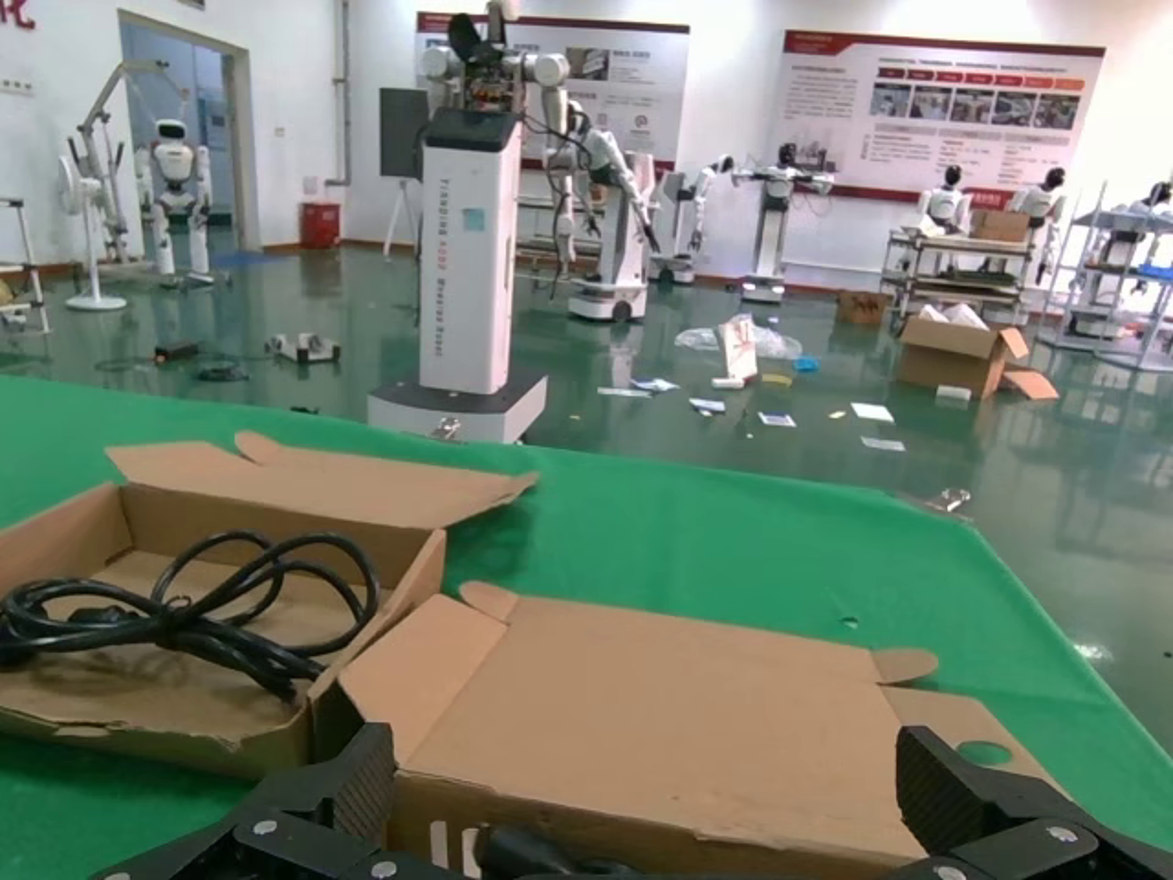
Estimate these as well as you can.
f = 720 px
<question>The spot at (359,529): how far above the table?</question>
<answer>Its height is 0.043 m.</answer>
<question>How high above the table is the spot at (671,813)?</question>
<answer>It's 0.051 m up.</answer>
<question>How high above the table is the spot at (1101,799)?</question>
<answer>It's 0.000 m up.</answer>
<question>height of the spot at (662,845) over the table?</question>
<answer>Its height is 0.046 m.</answer>
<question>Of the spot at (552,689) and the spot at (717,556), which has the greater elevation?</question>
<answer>The spot at (552,689) is higher.</answer>
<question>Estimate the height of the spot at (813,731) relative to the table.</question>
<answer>Its height is 0.031 m.</answer>
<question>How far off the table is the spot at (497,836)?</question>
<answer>Its height is 0.056 m.</answer>
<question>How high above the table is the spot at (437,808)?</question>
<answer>Its height is 0.045 m.</answer>
